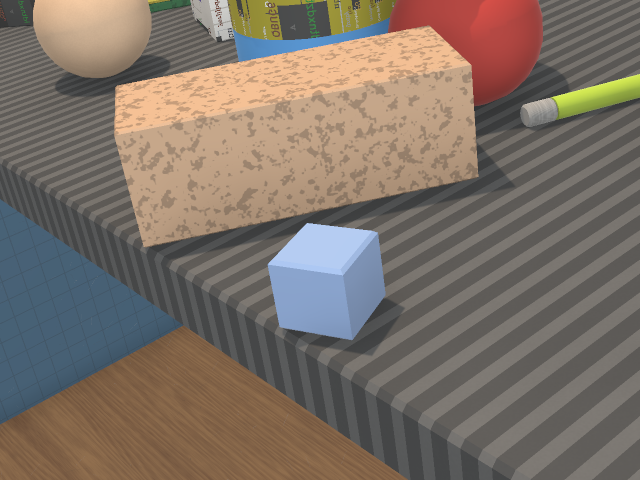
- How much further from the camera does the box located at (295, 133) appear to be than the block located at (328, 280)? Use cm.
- About 7 cm.
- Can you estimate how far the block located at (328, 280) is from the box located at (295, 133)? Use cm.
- About 9 cm.
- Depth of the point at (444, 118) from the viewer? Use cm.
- About 36 cm.
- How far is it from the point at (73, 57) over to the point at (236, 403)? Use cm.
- About 93 cm.
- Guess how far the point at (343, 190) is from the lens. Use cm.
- About 37 cm.
